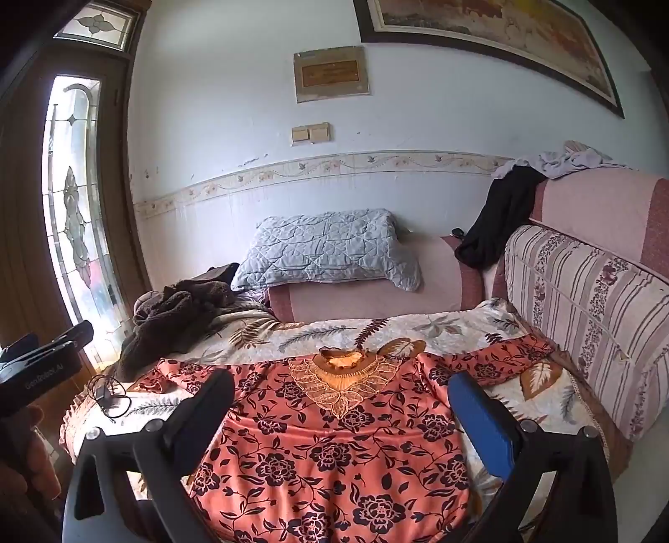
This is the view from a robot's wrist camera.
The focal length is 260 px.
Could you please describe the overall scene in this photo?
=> The photo shows a room with pale walls, a patterned border and framed pictures, with a door with a decorative glass panel on the left. Various cushions and garments rest on and around a cloth-covered surface with a leaf pattern. Dark gripper parts are visible in the foreground.
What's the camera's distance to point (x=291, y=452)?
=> 39.9 centimetres
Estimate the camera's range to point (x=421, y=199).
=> 102.1 centimetres
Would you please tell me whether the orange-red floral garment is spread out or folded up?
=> It is spread out.
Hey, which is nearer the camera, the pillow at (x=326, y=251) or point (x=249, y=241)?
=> the pillow at (x=326, y=251)
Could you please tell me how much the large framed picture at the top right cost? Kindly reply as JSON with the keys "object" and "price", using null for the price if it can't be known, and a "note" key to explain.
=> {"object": "large framed picture", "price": null, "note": "The price can't be told from the photo."}
